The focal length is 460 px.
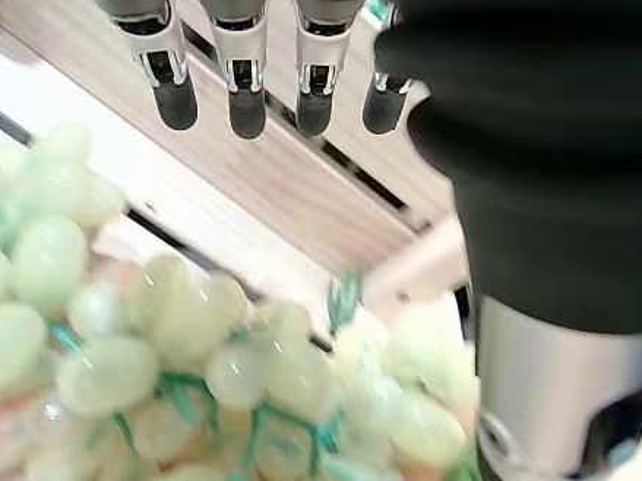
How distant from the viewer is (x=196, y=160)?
29.0 cm

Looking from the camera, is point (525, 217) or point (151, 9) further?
point (151, 9)

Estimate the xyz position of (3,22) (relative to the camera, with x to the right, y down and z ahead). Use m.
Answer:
(-0.184, -0.127, 0.249)

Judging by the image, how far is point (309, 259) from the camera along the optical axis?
0.312m

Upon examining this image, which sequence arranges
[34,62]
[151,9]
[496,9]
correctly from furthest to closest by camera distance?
1. [34,62]
2. [151,9]
3. [496,9]

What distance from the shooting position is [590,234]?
56 mm

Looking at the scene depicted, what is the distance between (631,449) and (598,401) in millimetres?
16

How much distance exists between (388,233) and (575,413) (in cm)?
23.9

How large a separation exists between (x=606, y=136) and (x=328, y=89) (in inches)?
5.10

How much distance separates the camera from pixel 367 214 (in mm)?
304

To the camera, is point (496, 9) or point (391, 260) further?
point (391, 260)

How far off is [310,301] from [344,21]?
7.27 inches

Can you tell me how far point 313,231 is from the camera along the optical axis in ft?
1.027

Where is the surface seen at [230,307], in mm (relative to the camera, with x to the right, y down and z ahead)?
(-31, 23, 156)

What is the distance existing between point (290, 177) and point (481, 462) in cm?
23.0

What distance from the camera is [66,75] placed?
265 millimetres

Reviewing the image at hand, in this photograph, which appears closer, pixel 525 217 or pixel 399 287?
pixel 525 217

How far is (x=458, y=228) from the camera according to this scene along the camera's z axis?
0.942 feet

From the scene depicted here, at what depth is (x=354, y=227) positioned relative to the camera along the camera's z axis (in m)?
0.309

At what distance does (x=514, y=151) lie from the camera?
0.055 m

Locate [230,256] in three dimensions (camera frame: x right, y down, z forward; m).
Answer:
(-0.053, 0.010, 0.266)

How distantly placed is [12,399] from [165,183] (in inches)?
6.18

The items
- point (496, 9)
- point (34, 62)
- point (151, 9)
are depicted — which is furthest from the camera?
point (34, 62)
